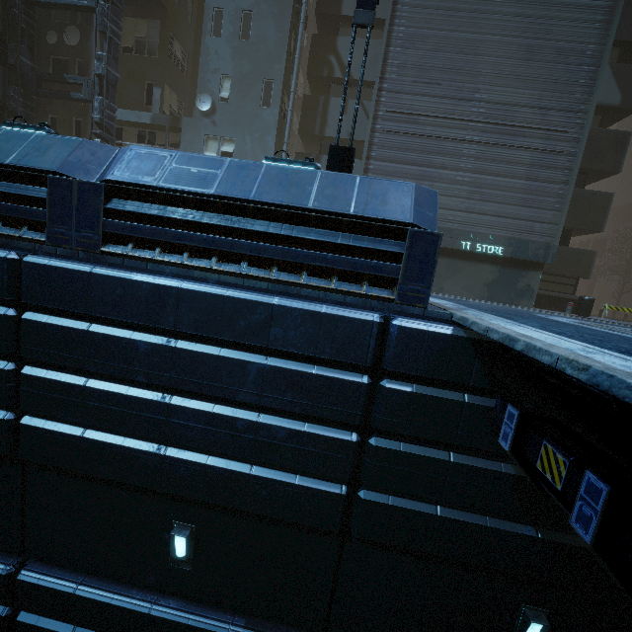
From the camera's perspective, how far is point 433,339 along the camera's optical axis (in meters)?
4.54

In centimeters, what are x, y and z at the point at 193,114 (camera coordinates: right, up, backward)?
(-824, 1354, -2119)

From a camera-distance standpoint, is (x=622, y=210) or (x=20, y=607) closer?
(x=20, y=607)

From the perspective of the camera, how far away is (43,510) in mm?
5961

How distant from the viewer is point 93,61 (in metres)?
17.0

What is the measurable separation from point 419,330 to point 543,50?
54.3 ft

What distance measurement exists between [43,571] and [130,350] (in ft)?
16.5

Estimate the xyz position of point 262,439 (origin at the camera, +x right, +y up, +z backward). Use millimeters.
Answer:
(-858, -1976, -5039)

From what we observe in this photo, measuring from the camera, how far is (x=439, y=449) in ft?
15.9

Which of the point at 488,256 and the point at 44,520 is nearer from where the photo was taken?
the point at 44,520

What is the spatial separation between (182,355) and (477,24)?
709 inches

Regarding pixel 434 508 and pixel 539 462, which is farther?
pixel 434 508

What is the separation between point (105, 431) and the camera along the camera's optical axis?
216 inches

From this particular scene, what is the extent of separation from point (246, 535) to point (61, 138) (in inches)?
311

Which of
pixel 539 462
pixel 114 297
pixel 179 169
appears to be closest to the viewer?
pixel 539 462

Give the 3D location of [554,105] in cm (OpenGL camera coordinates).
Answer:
(1025, 906, -1359)

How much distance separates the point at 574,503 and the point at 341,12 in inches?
884

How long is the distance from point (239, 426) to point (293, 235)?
3155 millimetres

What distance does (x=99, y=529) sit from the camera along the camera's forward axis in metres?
5.88

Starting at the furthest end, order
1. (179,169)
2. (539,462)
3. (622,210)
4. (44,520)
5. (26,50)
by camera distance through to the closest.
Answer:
(622,210) → (26,50) → (44,520) → (179,169) → (539,462)

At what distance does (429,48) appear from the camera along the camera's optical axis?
45.3 ft

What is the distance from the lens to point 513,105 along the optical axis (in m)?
13.8

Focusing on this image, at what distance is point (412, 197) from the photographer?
510 centimetres
